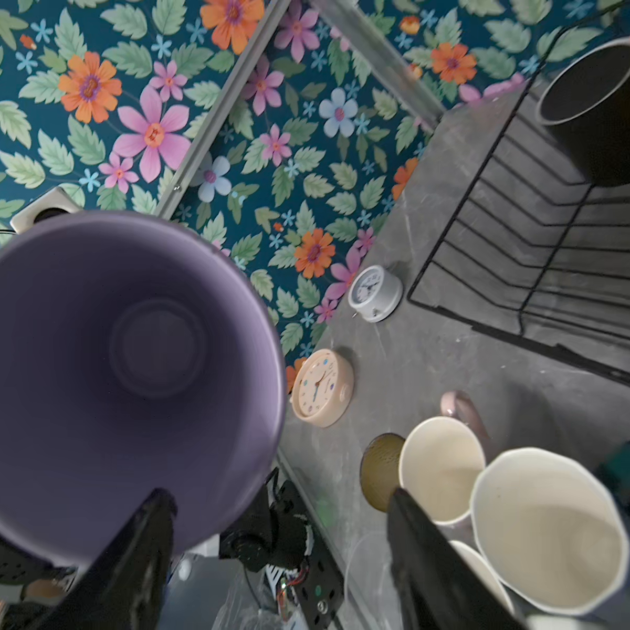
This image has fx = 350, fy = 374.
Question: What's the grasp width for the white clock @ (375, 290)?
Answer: ~9.3 cm

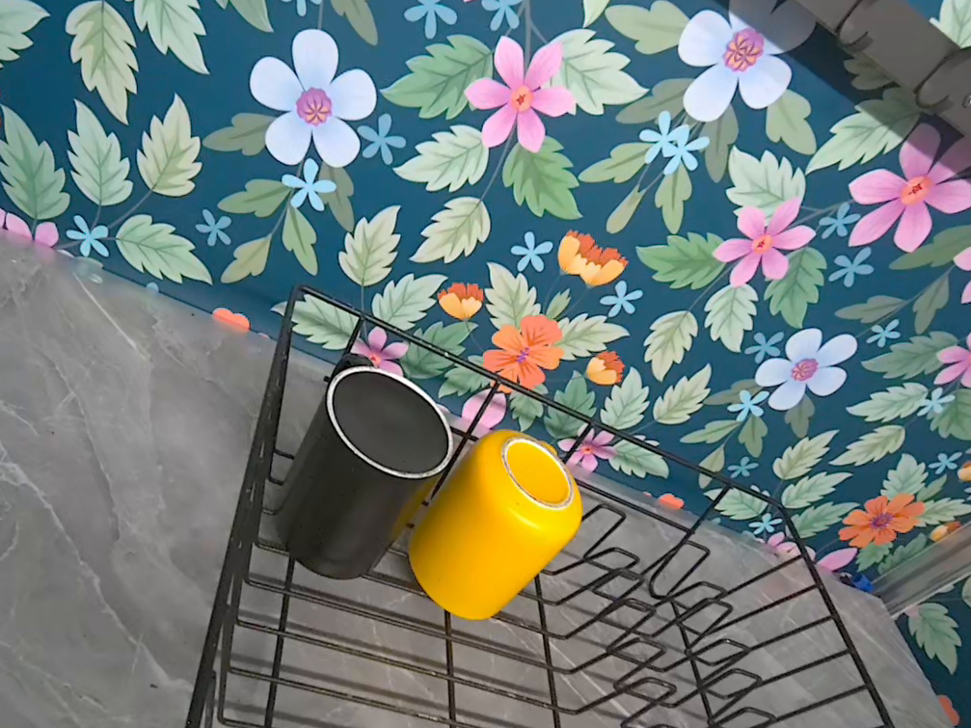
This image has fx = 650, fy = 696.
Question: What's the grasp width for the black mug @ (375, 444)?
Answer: ~7.5 cm

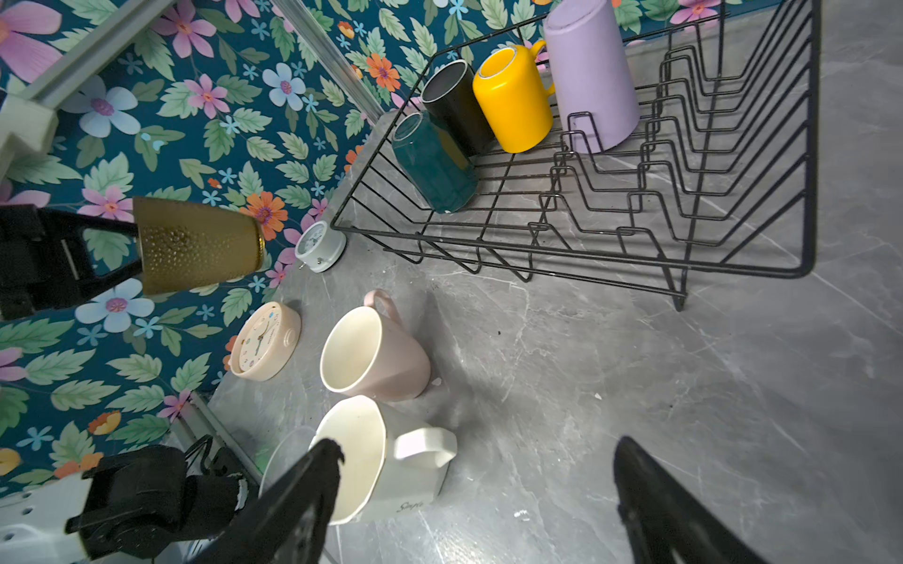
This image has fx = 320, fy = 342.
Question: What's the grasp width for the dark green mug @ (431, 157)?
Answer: ~7.4 cm

